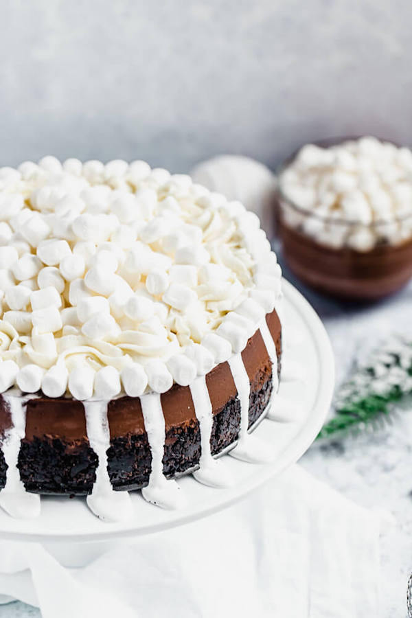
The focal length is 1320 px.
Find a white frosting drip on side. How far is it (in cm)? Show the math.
Pixel: (102, 483)
Edges: (93, 401), (113, 520)
Size in the image = √((113 − 93)² + (520 − 401)²) = 121 px
Physical size ≈ 5.8 cm
Depth = focal length × physical size ÷ size in the image = 1320 × 5.8 ÷ 121 = 63.3 cm
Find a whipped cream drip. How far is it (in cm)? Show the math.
Pixel: (205, 428)
Edges: (197, 378), (213, 485)
Size in the image = √((213 − 197)² + (485 − 378)²) = 108 px
Physical size ≈ 5.4 cm
Depth = focal length × physical size ÷ size in the image = 1320 × 5.4 ÷ 108 = 66.0 cm
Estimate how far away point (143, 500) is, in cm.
64.6
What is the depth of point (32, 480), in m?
0.642
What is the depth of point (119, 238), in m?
0.680
